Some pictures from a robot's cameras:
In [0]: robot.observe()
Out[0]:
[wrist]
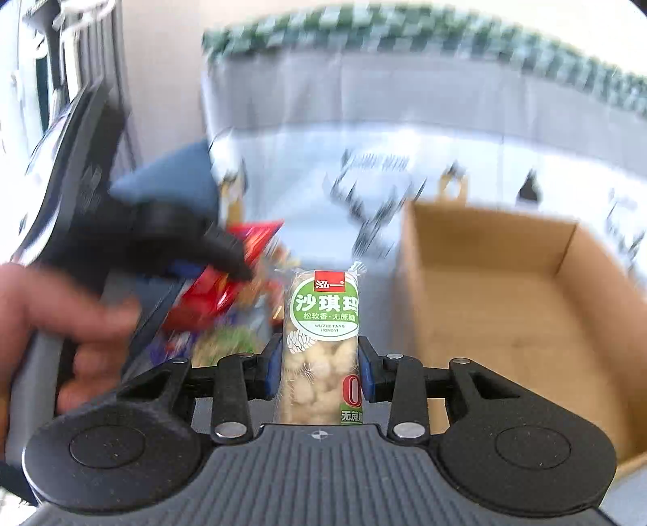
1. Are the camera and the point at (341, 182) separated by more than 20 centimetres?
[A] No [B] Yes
B
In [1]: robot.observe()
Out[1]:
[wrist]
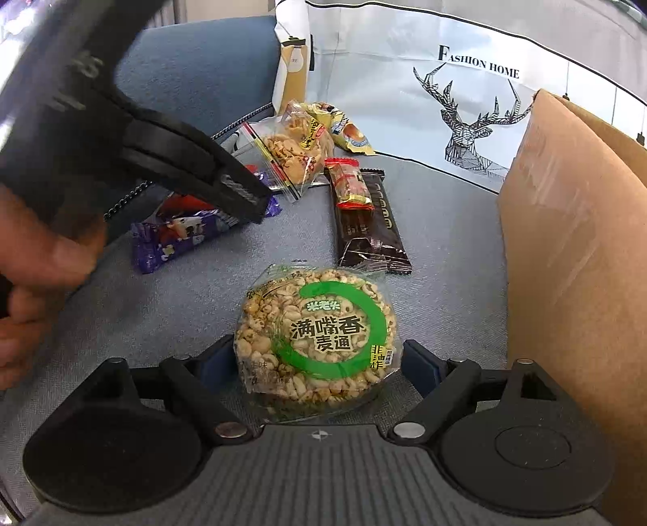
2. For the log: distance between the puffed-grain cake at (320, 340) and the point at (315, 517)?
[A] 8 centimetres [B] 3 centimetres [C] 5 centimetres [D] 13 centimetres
A
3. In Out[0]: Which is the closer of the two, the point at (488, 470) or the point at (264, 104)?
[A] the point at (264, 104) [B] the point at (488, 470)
B
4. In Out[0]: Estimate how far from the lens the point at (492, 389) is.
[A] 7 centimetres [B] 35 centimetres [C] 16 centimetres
A
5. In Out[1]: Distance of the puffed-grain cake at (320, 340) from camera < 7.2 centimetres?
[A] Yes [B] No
B
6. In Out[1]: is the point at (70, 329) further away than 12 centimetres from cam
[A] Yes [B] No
A
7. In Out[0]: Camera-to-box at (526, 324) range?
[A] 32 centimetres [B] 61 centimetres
A
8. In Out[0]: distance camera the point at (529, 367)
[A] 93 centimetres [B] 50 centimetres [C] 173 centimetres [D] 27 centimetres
D
